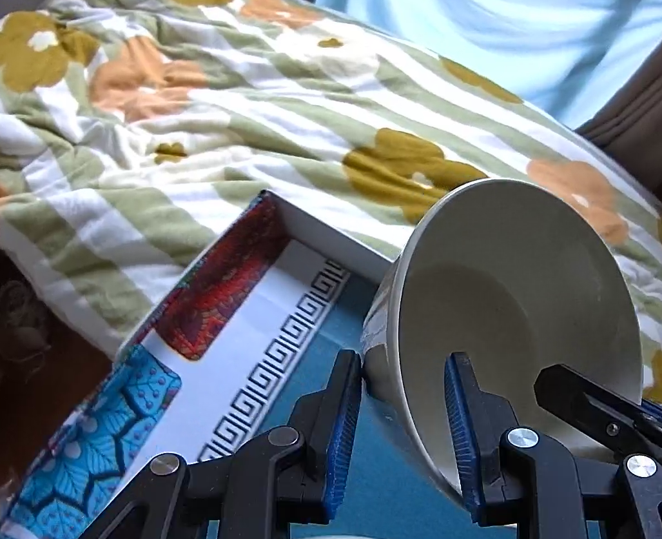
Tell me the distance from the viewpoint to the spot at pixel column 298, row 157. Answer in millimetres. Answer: 666
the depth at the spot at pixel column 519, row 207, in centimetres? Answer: 13.0
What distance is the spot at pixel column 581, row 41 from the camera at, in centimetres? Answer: 94.2
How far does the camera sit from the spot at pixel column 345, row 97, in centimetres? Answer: 79.8
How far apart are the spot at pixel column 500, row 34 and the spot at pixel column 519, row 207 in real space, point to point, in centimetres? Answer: 129.5
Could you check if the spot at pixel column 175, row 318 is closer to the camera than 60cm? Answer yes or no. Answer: Yes.
